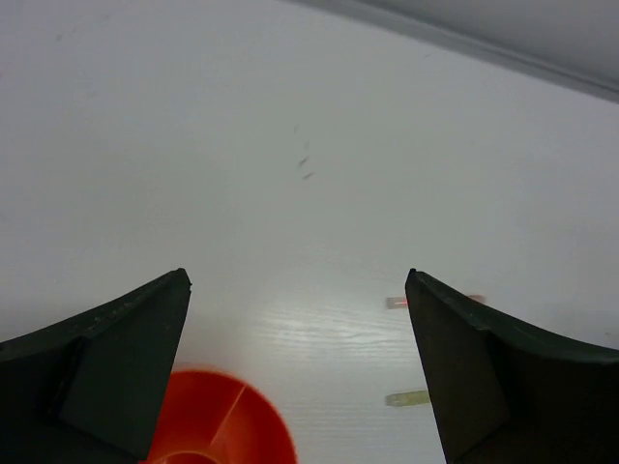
- Which of the two, the point at (486,334) or the point at (141,295), is further from the camera?
A. the point at (486,334)
B. the point at (141,295)
- B. the point at (141,295)
- Estimate depth: the point at (24,305).
A. 312 mm
B. 631 mm
- A. 312 mm
- Which is farther away in this picture, the point at (139,316) or the point at (223,64)?
A. the point at (139,316)
B. the point at (223,64)
- B. the point at (223,64)
- From where this photo was taken, how far away is the point at (530,25)?
A. 578 mm
B. 1191 mm
C. 2454 mm
- A. 578 mm
- Distance of the point at (426,145) from the lens?
A. 216 mm
B. 477 mm
C. 321 mm
D. 708 mm
- B. 477 mm
- Measure the straight-line distance from the point at (141,295) to the point at (24,305).
A. 275 mm
B. 61 mm
C. 130 mm
D. 29 mm
- A. 275 mm
